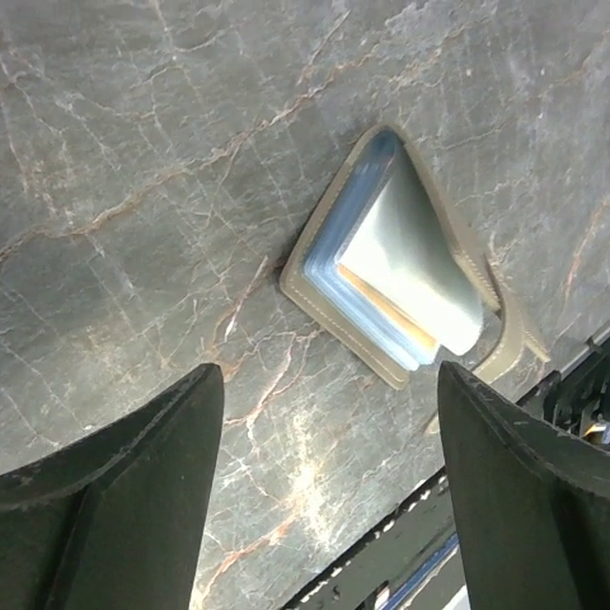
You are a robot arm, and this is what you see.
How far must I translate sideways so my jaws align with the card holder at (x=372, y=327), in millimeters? 19 right
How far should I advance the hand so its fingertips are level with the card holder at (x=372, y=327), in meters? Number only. 0.064
